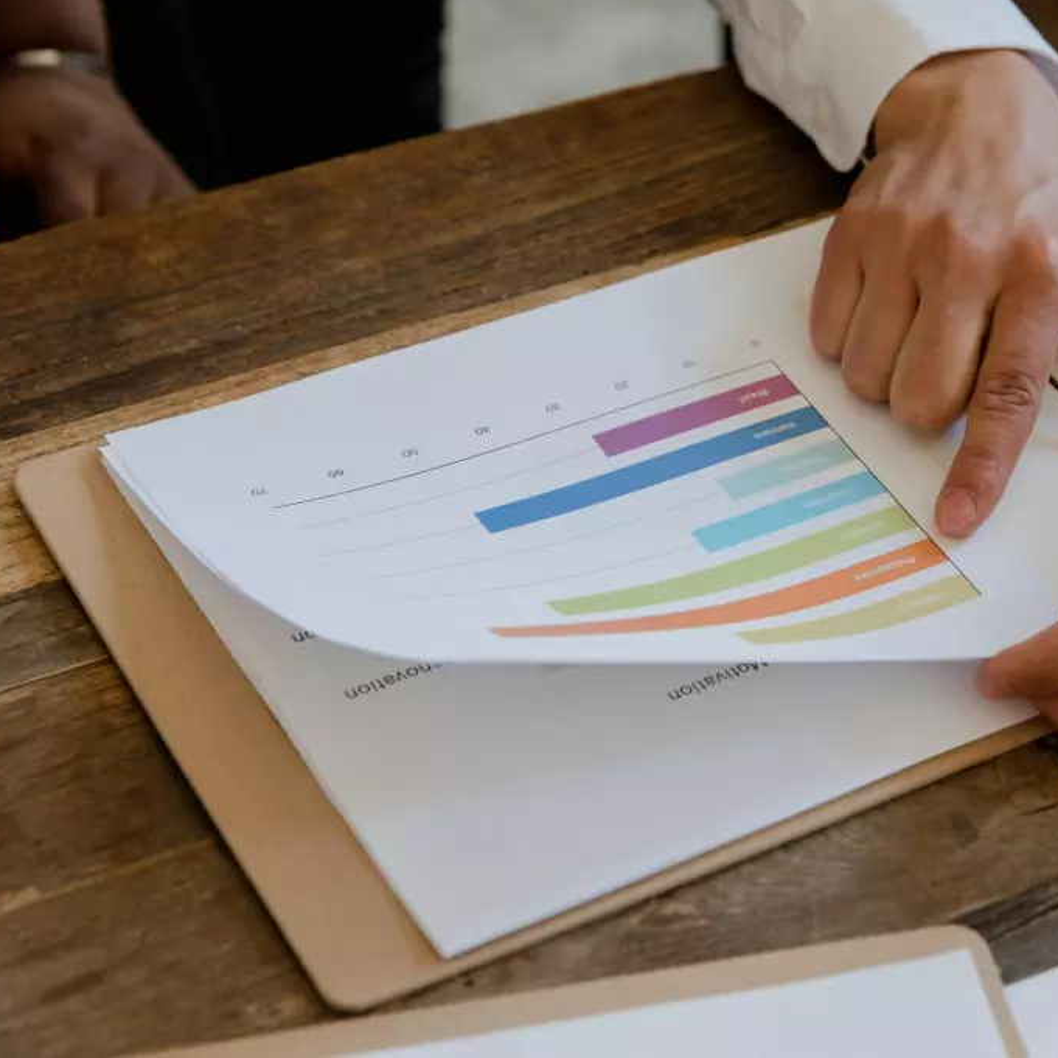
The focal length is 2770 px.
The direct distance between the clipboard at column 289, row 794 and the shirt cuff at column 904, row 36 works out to 34.9cm.
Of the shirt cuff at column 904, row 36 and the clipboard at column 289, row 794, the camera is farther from the shirt cuff.
